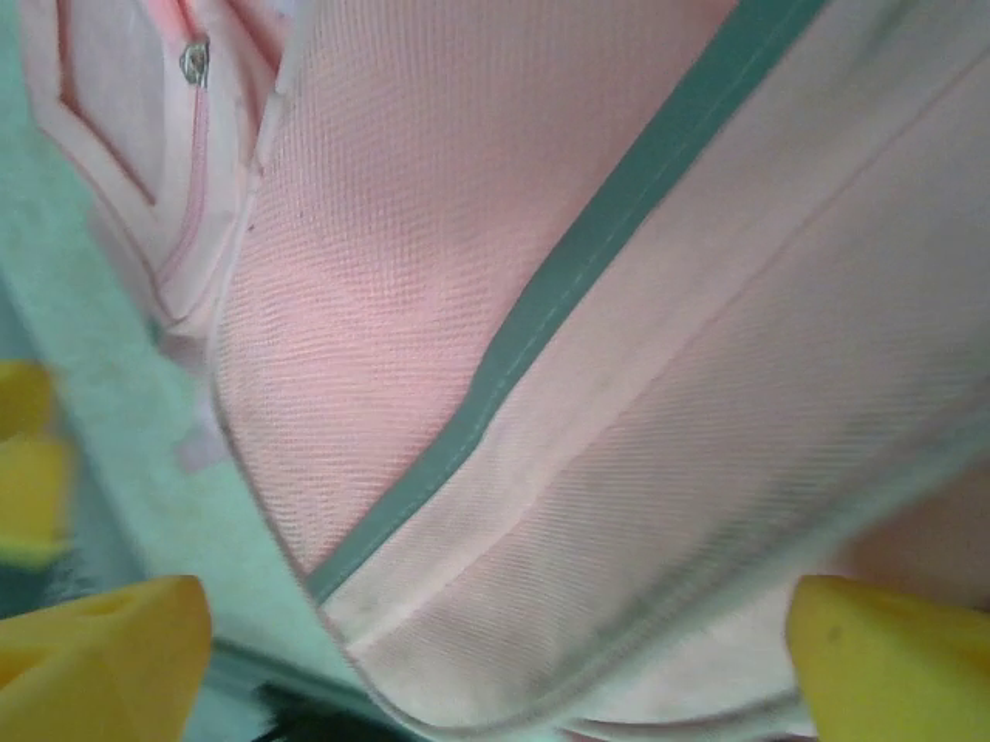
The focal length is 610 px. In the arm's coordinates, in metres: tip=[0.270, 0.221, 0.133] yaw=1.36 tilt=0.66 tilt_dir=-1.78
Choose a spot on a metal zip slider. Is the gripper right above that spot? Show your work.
Metal zip slider: pixel (194, 62)
Spot straight below the gripper: (747, 355)
Gap right in the image ≈ -0.161 m
Gap up in the image ≈ 0.079 m
Image right, in the arm's axes = (cos(yaw), sin(yaw)) = (cos(1.36), sin(1.36)) = (0.209, 0.978)
Image up, in the arm's axes = (-sin(yaw), cos(yaw)) = (-0.978, 0.209)
Move = gap right * image right + gap up * image up = -0.161 * (0.209, 0.978) + 0.079 * (-0.978, 0.209) = (-0.111, -0.141) m
New position = tip + move = (0.270, 0.221) + (-0.111, -0.141) = (0.159, 0.080) m
Length of the move = sqrt((-0.111)^2 + (-0.141)^2) = 0.179 m
Lined up (within 0.02 m)? 0.179 >= 0.02, so no
